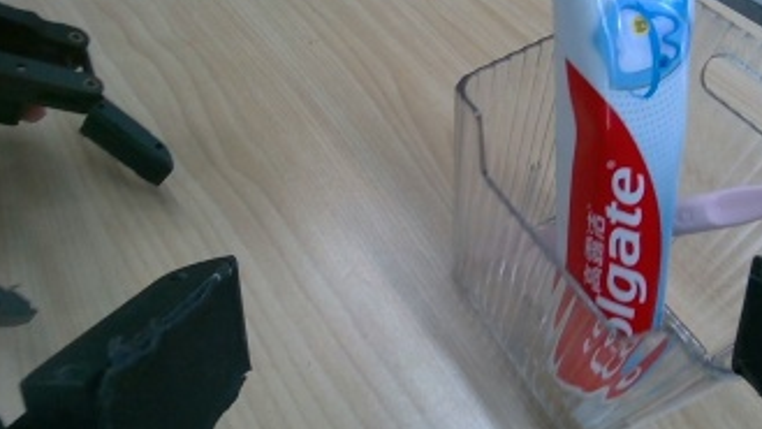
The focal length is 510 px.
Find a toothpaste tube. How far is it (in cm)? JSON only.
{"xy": [624, 5], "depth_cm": 14.0}
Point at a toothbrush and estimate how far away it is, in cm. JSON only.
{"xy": [728, 207], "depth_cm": 16.2}
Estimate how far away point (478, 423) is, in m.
0.200
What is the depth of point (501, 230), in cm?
16.6
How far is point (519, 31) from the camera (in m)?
0.352
